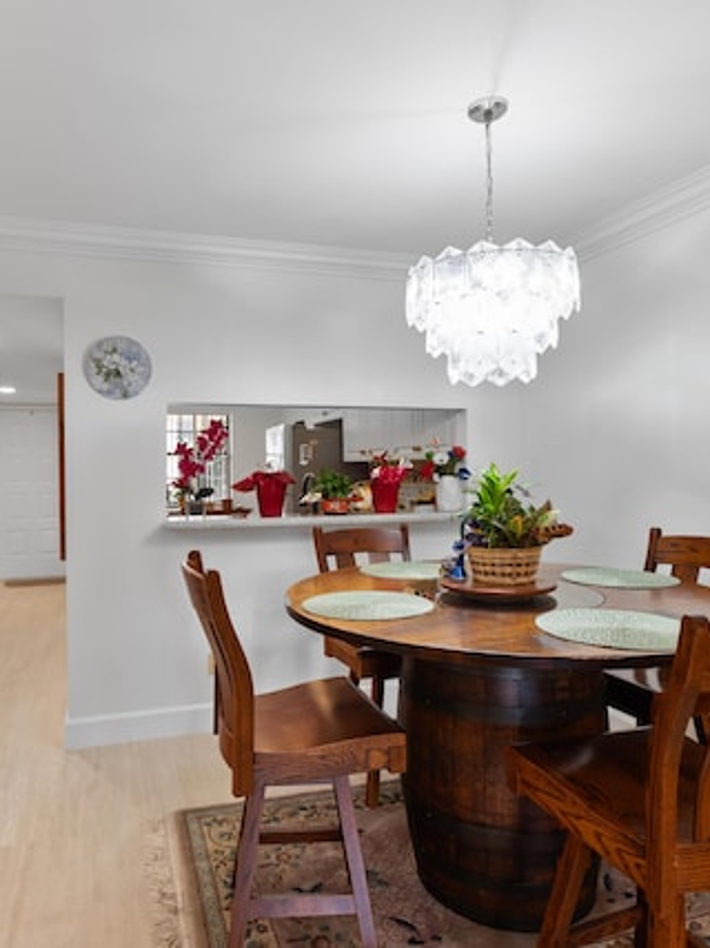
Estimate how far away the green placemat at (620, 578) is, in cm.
228.5
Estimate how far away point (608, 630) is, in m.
1.60
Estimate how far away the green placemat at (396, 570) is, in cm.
243.0
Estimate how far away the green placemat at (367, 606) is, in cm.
188.2
